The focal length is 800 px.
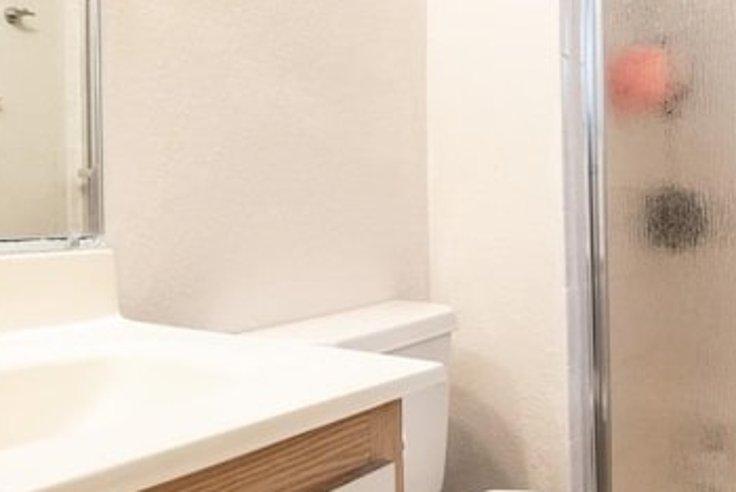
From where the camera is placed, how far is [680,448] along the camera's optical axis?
1553mm

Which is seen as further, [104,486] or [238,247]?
[238,247]

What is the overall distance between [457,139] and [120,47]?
81 cm

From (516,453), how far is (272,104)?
88 centimetres

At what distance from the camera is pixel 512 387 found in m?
1.69

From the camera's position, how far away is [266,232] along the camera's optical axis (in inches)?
54.0

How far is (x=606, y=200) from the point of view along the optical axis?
1.65 m

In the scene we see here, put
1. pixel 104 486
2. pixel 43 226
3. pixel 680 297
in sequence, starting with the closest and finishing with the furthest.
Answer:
pixel 104 486
pixel 43 226
pixel 680 297

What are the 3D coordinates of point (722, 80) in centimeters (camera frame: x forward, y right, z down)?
(149, 69, -32)

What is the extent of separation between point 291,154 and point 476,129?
50cm

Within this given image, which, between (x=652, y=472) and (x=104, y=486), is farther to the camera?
(x=652, y=472)

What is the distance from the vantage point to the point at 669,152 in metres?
1.56

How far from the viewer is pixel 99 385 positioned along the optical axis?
922 millimetres

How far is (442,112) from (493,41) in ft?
0.62

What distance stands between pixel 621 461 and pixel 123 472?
1344mm

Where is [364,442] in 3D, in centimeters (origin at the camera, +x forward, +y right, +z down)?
(74, 0, 18)

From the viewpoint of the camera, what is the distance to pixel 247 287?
52.4 inches

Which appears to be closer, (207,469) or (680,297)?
(207,469)

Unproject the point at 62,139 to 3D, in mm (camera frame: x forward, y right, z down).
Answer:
(1123, -402, -139)

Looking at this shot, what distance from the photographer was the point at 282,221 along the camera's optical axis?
1.40 meters

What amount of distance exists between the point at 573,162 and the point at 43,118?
1.00 meters

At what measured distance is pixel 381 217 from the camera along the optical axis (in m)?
1.65

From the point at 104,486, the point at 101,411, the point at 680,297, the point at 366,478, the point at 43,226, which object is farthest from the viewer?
the point at 680,297
